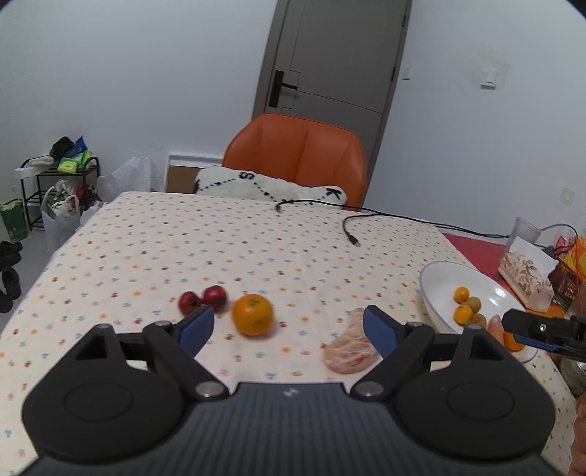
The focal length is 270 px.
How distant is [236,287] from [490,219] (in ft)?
3.44

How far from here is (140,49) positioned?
3.735 feet

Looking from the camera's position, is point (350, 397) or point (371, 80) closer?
point (350, 397)

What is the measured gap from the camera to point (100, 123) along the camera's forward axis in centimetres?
130.6

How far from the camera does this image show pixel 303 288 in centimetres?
31.8

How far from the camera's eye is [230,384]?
191 mm

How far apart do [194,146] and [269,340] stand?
5.207 ft

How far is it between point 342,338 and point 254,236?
0.21 metres

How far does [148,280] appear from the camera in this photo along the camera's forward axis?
0.27 metres

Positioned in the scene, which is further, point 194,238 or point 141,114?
point 141,114

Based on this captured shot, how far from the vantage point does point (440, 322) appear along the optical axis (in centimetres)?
25.1

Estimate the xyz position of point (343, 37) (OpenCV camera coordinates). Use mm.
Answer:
(331, -1299, 1318)

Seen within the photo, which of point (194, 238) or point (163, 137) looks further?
point (163, 137)

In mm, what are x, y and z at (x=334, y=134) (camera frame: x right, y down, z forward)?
(147, -375, 868)

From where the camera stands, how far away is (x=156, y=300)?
24.9 centimetres

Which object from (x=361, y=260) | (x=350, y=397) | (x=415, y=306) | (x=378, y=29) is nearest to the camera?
(x=350, y=397)

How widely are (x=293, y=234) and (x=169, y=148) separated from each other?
1.45 meters

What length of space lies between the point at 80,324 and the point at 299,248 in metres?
0.30

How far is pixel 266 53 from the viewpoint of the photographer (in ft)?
4.31

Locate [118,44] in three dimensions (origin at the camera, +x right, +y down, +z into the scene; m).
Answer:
(-1.064, -1.241, 1.071)

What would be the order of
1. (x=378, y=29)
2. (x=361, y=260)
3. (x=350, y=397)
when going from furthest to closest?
(x=378, y=29)
(x=361, y=260)
(x=350, y=397)

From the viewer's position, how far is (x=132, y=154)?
4.825 feet

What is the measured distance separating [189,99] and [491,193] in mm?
1649
